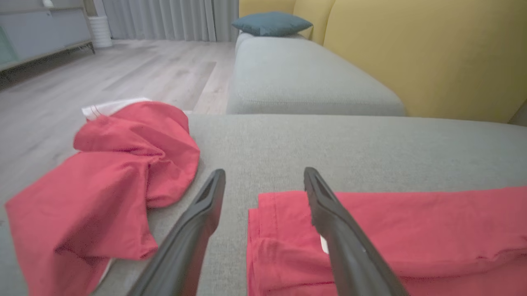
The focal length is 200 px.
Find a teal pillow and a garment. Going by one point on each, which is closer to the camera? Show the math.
Teal pillow: pixel (275, 24), depth ≈ 145.5 cm
Garment: pixel (447, 237), depth ≈ 18.6 cm
Depths: 18.6 < 145.5
Closer to the camera: garment
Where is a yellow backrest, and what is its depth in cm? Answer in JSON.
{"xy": [441, 48], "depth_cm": 54.3}
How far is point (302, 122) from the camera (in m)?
0.392
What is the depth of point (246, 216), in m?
0.211
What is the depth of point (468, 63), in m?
0.494
